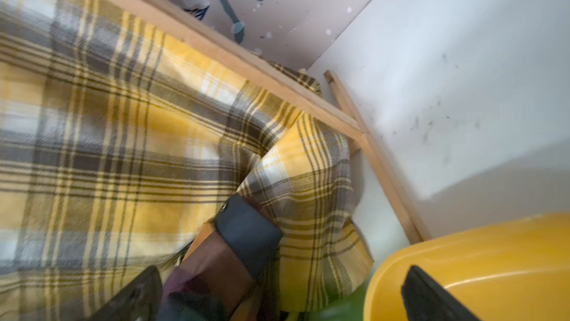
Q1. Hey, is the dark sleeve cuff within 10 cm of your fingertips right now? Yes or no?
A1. no

